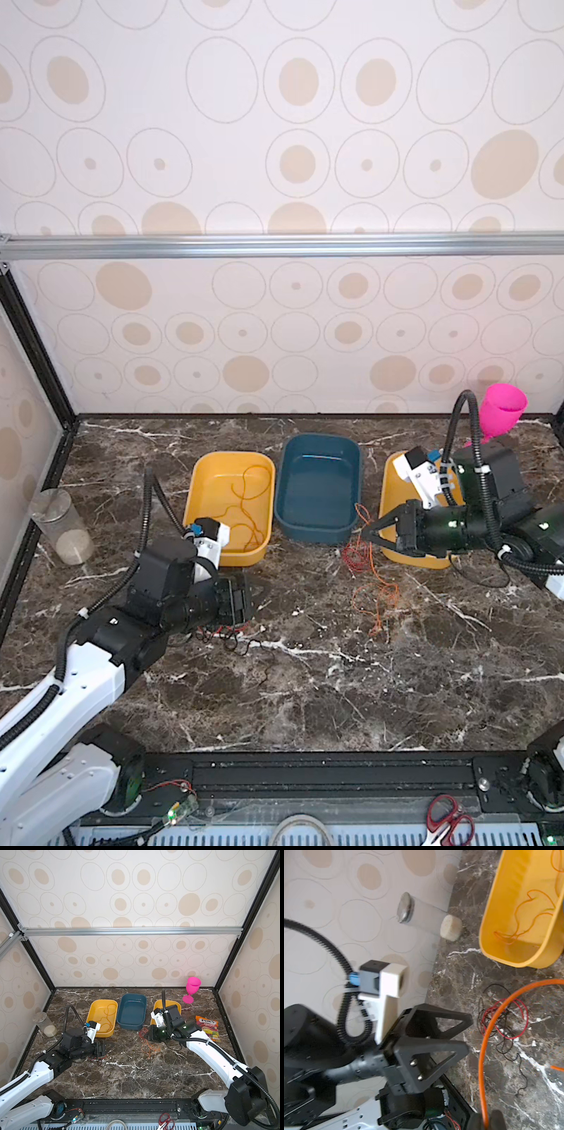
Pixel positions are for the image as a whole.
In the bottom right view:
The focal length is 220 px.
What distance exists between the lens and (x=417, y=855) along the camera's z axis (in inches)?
27.19

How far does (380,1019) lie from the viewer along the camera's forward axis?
28.3cm

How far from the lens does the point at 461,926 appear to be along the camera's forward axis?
598 mm

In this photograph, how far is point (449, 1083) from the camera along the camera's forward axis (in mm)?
541

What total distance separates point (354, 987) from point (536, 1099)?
1.004 feet

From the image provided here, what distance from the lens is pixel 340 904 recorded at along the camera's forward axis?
2.177 feet

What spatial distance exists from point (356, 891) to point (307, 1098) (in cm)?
50.5

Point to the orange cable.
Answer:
(482, 1076)

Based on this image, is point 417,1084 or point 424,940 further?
point 424,940

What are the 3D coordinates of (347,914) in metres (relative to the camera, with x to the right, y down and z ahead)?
(-0.187, -0.187, 0.673)

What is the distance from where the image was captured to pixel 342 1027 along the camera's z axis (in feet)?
0.97

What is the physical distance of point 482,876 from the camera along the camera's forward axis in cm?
54.6

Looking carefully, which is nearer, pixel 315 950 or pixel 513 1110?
pixel 513 1110

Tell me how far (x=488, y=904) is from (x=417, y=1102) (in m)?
0.40

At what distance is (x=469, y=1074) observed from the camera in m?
0.48

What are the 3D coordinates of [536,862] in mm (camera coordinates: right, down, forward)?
(212, -227, 379)

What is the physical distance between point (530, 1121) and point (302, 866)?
2.322 ft

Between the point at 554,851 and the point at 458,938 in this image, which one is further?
the point at 458,938
